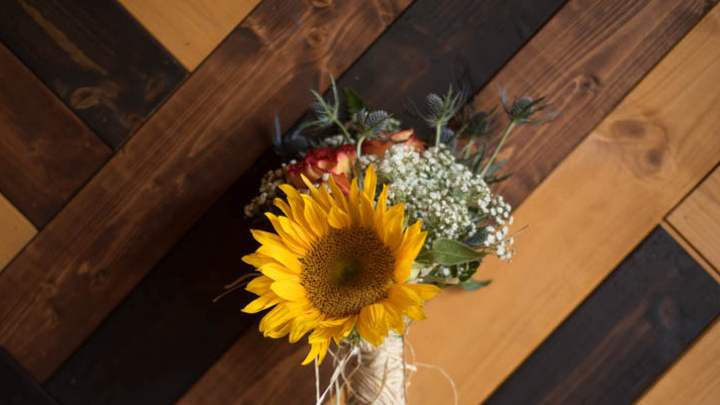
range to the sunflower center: 60.8 cm
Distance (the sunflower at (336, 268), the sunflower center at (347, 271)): 0.8 cm
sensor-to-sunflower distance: 60.9 cm
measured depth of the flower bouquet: 59.9 cm
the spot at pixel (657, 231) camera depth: 74.7 cm
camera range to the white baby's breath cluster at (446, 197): 63.9 cm
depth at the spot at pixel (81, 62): 74.7 cm
